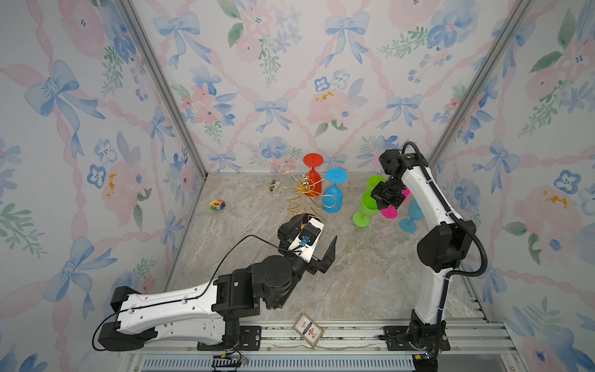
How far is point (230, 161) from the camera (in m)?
1.22
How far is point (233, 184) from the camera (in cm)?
119.0
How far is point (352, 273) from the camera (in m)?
0.90
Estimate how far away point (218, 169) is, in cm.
125.2
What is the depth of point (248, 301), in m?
0.43
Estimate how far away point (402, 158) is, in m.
0.64
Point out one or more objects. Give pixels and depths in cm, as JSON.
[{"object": "diamond printed card", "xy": [304, 325], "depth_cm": 76.9}, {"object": "colourful small toy", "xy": [217, 205], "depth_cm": 108.6}, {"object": "red wine glass", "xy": [312, 160], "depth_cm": 85.4}]
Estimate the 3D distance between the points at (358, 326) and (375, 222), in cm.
43.8
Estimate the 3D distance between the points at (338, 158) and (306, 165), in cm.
40.1
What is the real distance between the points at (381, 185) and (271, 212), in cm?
51.0
